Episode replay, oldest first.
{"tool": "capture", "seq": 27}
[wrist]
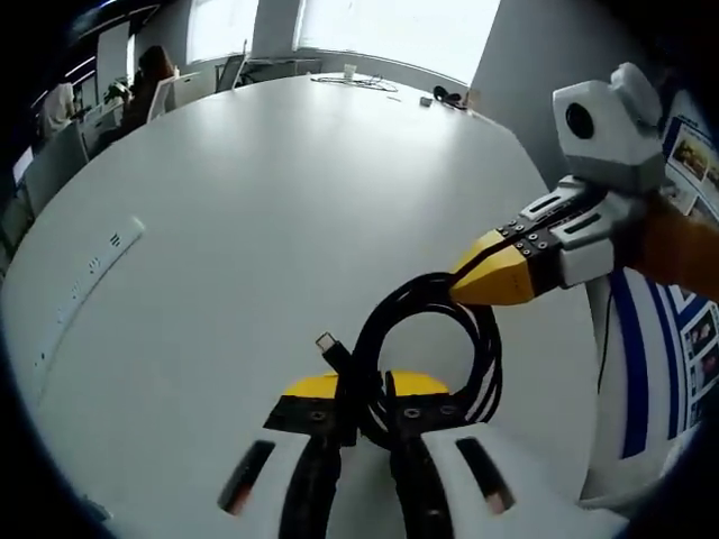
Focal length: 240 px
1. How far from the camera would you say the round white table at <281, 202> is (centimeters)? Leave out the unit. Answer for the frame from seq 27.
23.5
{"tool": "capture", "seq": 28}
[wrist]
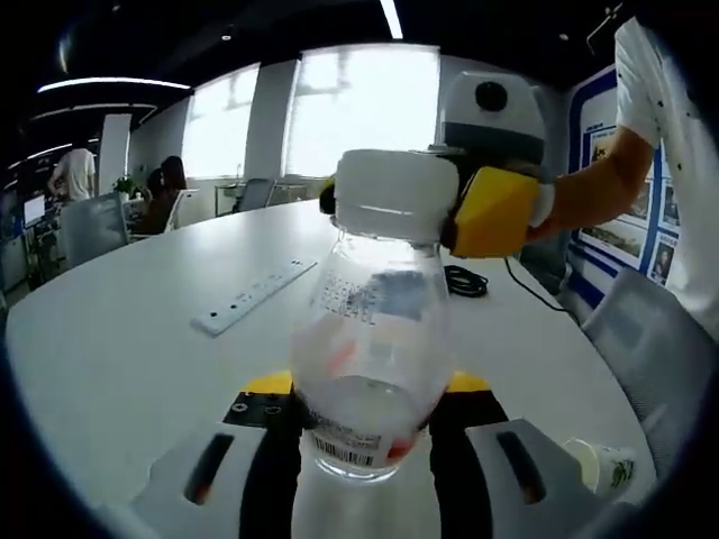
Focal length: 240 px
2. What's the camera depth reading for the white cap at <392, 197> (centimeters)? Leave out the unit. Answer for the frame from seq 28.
5.1
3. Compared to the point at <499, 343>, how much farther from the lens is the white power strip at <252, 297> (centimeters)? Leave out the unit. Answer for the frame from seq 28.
4.3
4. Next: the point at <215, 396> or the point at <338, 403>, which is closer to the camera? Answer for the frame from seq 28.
point at <338, 403>
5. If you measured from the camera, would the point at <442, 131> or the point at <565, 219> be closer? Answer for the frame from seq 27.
point at <565, 219>
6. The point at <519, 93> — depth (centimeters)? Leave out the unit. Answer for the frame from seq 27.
113.0
